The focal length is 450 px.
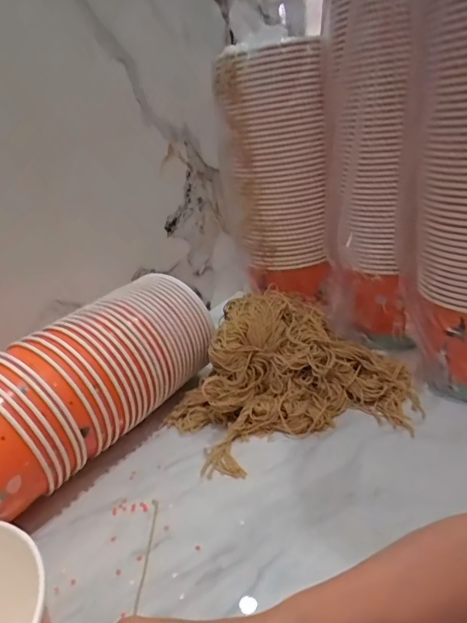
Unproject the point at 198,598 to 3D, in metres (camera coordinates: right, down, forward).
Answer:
(-0.030, 0.243, 0.385)

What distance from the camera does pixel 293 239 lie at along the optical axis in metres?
0.695

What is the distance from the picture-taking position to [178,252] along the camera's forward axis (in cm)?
81.0

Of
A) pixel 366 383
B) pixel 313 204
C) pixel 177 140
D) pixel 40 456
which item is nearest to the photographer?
pixel 40 456

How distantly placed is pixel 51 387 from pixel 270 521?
0.257 metres

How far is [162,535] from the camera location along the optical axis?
44.7 cm

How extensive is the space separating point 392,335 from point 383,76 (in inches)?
14.11

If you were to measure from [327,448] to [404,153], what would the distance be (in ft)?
1.185

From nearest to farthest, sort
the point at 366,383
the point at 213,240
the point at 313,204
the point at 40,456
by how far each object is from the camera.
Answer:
the point at 40,456
the point at 366,383
the point at 313,204
the point at 213,240

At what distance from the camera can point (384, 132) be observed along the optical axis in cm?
56.3

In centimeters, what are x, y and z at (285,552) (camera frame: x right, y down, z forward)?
(4.8, 22.0, 41.5)

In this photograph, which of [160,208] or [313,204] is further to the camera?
[160,208]

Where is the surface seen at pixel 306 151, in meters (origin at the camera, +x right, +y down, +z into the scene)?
(0.104, -0.225, 0.640)

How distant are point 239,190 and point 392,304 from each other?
284 millimetres

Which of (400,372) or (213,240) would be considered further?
(213,240)

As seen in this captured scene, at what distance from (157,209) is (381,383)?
456 mm

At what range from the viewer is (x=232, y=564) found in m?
0.411

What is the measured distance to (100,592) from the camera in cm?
40.2

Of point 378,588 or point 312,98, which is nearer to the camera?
point 378,588

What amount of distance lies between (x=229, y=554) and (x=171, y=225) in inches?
21.43

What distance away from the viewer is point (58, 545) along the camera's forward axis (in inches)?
17.64

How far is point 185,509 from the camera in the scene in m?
0.473

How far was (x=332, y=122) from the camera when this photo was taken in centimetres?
61.0
